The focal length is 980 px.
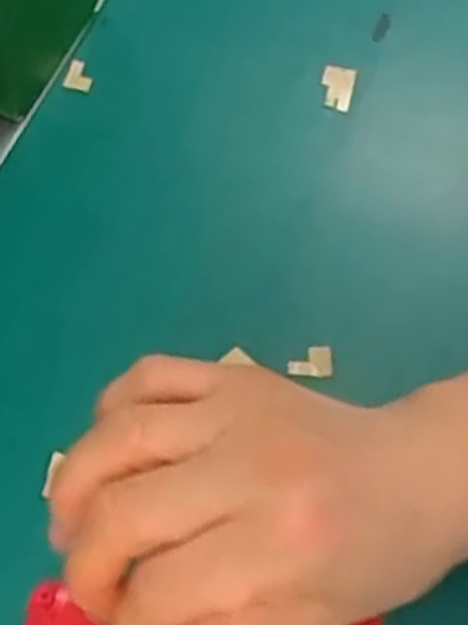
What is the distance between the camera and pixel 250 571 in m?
0.258

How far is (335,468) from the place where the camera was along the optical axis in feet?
0.892

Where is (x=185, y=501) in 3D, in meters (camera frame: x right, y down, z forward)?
(-0.013, 0.050, 0.263)

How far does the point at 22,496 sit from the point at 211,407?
0.378 meters

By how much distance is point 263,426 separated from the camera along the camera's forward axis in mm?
274

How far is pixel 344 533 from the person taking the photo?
0.858 feet

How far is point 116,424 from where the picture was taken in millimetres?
269

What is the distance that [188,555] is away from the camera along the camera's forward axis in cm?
26.0

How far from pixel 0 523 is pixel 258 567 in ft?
1.293

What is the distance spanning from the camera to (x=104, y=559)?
26.4cm

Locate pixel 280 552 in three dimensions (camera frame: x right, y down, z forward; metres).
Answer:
(0.011, 0.060, 0.255)

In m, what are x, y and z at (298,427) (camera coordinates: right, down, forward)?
(0.018, 0.032, 0.278)

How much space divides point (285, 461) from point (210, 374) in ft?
0.119

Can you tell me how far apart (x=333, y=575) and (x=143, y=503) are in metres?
0.053

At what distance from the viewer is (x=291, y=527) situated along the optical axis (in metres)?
0.254

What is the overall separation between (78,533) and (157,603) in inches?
1.09

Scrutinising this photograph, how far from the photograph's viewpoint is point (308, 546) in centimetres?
25.4
